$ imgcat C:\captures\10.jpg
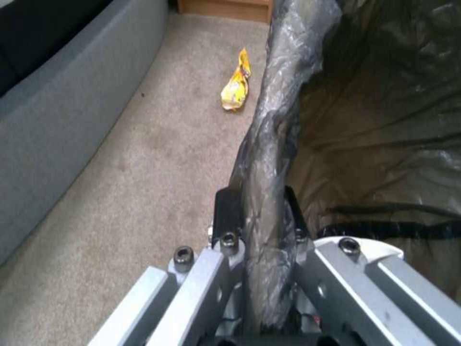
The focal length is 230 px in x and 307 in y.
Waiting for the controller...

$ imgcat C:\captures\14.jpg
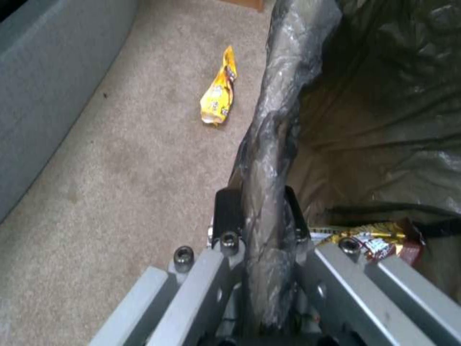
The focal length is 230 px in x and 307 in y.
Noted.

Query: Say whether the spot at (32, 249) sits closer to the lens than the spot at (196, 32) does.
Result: Yep.
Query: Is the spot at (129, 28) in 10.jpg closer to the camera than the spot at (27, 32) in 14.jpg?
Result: Nope.
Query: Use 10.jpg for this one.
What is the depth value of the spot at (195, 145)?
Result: 625mm.
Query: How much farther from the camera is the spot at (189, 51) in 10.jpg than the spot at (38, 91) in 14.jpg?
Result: 404mm.
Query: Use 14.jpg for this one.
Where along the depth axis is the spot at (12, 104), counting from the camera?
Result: 388mm.
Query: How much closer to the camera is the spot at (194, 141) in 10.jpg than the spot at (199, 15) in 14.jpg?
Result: 125mm.
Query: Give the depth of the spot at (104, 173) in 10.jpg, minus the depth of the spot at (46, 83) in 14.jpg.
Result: 135mm.
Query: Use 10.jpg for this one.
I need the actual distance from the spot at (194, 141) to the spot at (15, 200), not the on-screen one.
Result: 376mm.
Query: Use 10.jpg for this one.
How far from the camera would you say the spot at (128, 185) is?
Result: 561mm.
